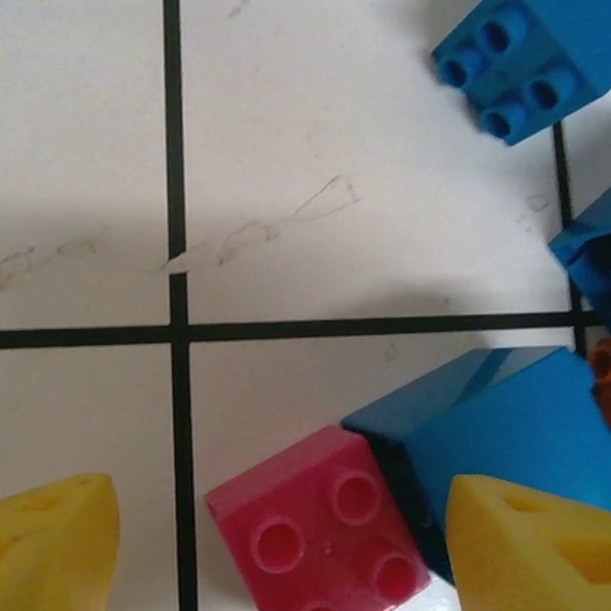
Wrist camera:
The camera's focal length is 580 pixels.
How much further along its pointing direction must the tool tip go to reach the level of the blue lego seen at (589,2)?
a) 61.9 cm
b) 29.3 cm
c) 13.8 cm
d) 6.5 cm
d)
Lateral offset direction of the blue lego seen at (589,2) relative to the TCP: left or right?
a) right
b) left
a)
Can you tell how far the blue brick seen at (504,413) is from the camera?
a) 41.6 cm
b) 5.2 cm
c) 10.4 cm
d) 20.8 cm
c)
Horizontal and vertical move so the jaws point at the magenta-pink lego seen at (312,526)?
0.6 cm right, 1.1 cm down
left/right + up/down from the gripper axis to the blue brick seen at (504,413)
a) 4.0 cm left, 0.6 cm up
b) 4.0 cm right, 0.6 cm up
b)
